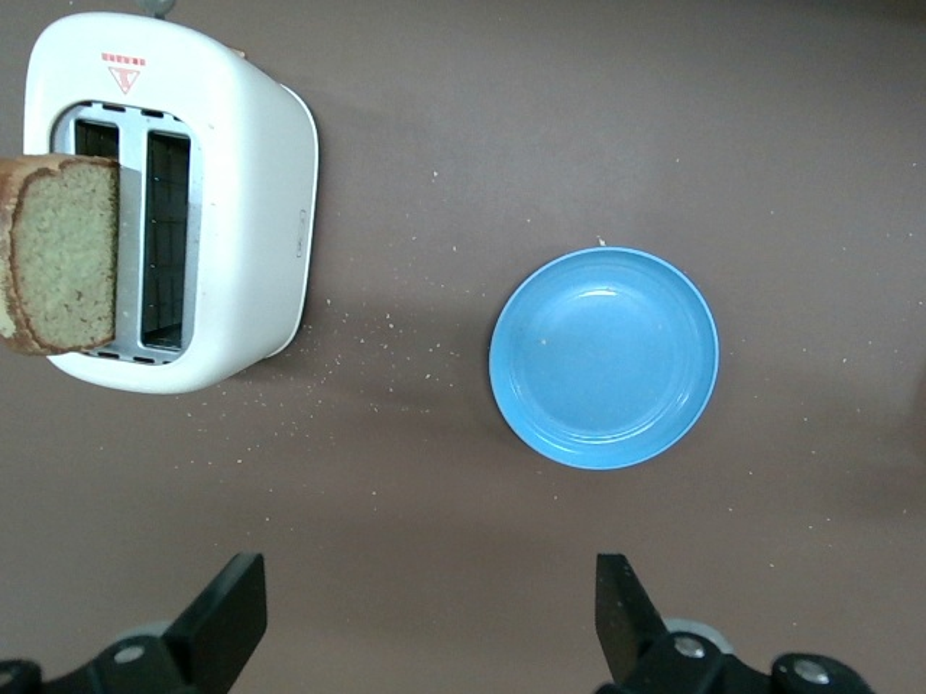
Query: Would you be wrong to say the toaster is in neither the centre nor the right of the picture?
Result: No
Query: Suppose I mirror this picture across its horizontal axis. Would the blue plate located at (605, 353) then appear on the right or left?
Result: Right
Query: Should a person facing the camera turn left to look at the toaster?
Result: No
